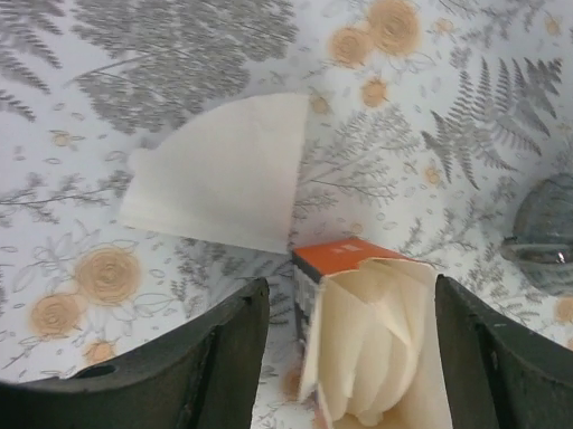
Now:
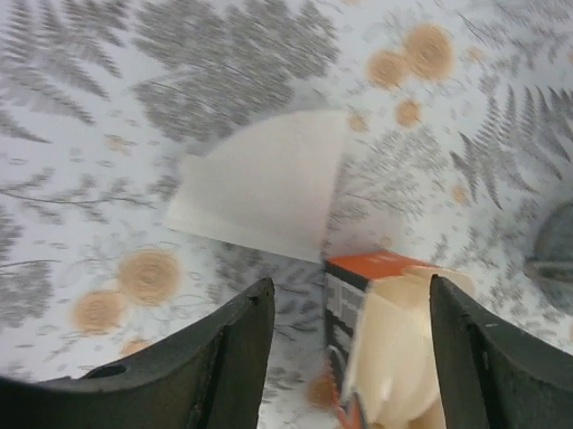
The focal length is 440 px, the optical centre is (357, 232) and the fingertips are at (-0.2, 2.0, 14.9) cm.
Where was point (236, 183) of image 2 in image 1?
[193, 175]
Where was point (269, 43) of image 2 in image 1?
[220, 23]
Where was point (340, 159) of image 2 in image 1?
[304, 144]
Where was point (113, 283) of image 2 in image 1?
[70, 284]
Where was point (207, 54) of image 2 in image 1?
[154, 38]
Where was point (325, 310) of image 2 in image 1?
[294, 302]
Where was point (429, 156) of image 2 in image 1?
[398, 137]
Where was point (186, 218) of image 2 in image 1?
[142, 214]
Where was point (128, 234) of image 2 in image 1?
[81, 233]
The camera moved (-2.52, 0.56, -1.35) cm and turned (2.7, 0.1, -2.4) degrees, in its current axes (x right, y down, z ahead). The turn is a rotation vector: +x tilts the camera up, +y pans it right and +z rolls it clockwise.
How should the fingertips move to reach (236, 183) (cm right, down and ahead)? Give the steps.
In image 1: (193, 175)
Lens distortion: small
Without the rotation = (193, 175) rotated by (-2.7, -0.1, 2.4) degrees = (195, 189)
Shift in x = 195 - 236 = -41 px
Pixels from centre = 195 - 357 = -162 px
Depth = (focal length · move right - pixels from centre · move ahead) / shift = (440 · (-2.52) - (-162) · (-1.35)) / (-41) = (-1108.8 - 218.7) / (-41) = -1327.5 / (-41) = 32.4 cm
Right of the camera = (x - centre x) · depth / focal length = (236 - 357) · 32.4 / 440 = -8.9 cm
Down from the camera = (y - centre y) · depth / focal length = (183 - 232) · 32.4 / 440 = -3.6 cm
From the fingertips = (right, down, depth) - fingertips = (-8.9, -3.6, 32.4) - (-0.2, 2.0, 14.9) = (-8.7, -5.6, 17.5) cm
Is that point where the fingertips would close? no
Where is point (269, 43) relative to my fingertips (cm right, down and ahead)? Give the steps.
In image 1: (220, 23)
Lens distortion: small
Without the rotation = (220, 23) rotated by (-2.7, -0.1, 2.4) degrees = (230, 42)
Shift in x = 230 - 269 = -39 px
Pixels from centre = 230 - 357 = -127 px
Depth = (focal length · move right - pixels from centre · move ahead) / shift = (440 · (-2.52) - (-127) · (-1.35)) / (-39) = (-1108.8 - 171.45) / (-39) = -1280.25 / (-39) = 32.8 cm
Right of the camera ≈ -6.6 cm
Down from the camera ≈ -14.3 cm
From the fingertips = (right, down, depth) - fingertips = (-6.6, -14.3, 32.8) - (-0.2, 2.0, 14.9) = (-6.4, -16.3, 17.9) cm
Is that point where the fingertips would close? no
